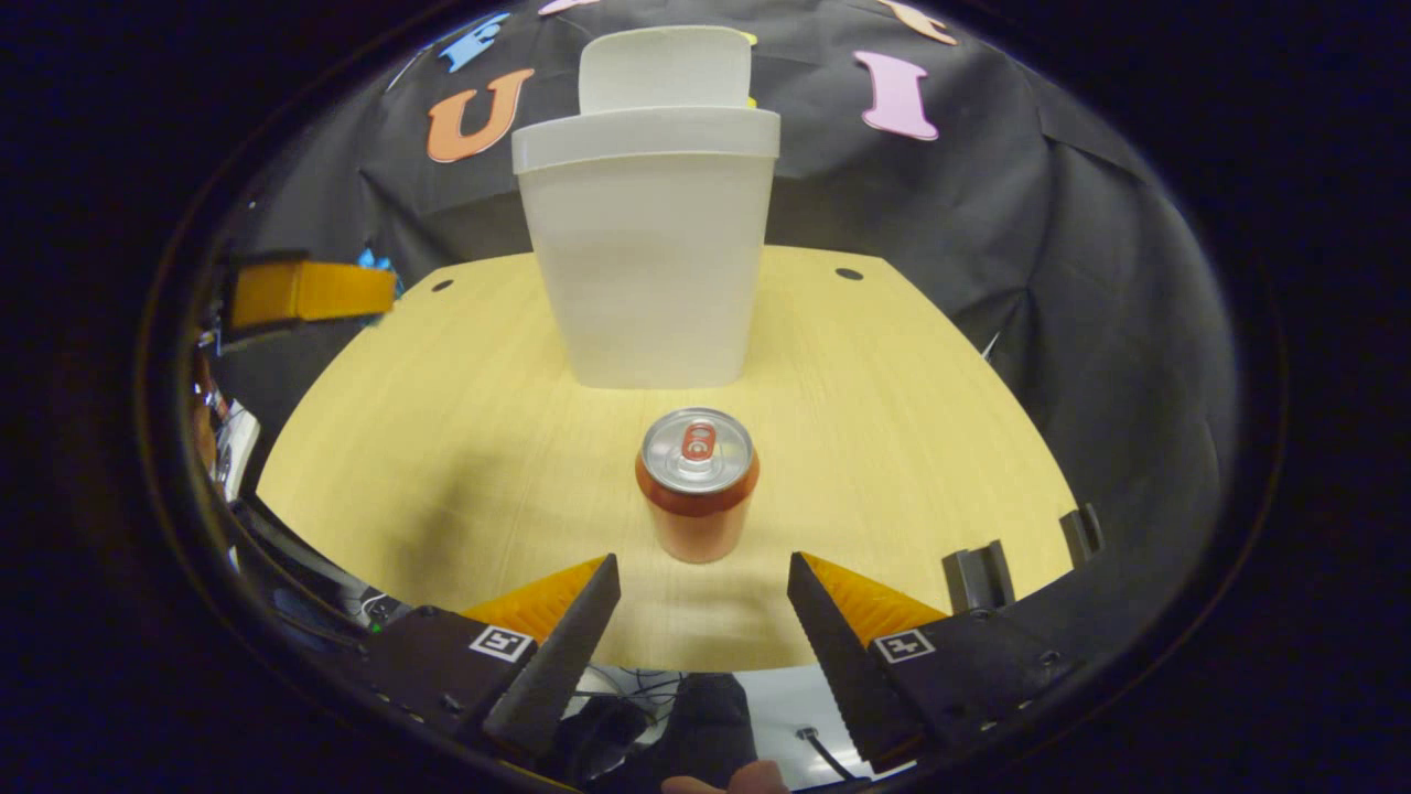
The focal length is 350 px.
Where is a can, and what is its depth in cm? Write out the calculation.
Position in the image: (698, 459)
Edge pixels: (635, 465), (749, 501)
Apparent size = sqrt((749 - 635)^2 + (501 - 465)^2) = 120 px
True size ≈ 5.8 cm
Distance = focal length * true size / apparent size = 350 * 5.8 / 120 = 16.9 cm
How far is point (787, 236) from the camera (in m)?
0.651
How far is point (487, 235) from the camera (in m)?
0.615
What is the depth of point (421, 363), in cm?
37.4
